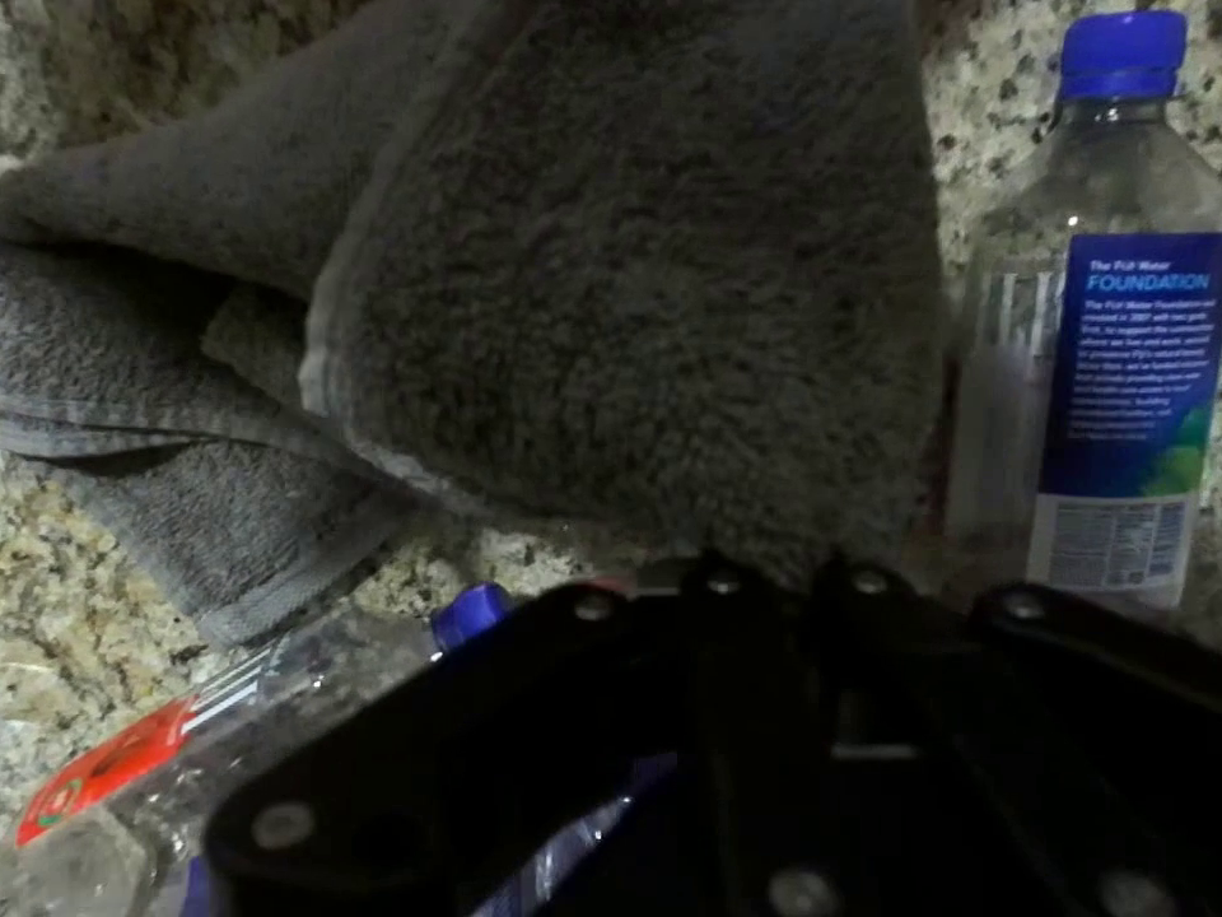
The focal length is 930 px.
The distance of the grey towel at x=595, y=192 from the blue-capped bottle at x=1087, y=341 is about 19.6 centimeters.
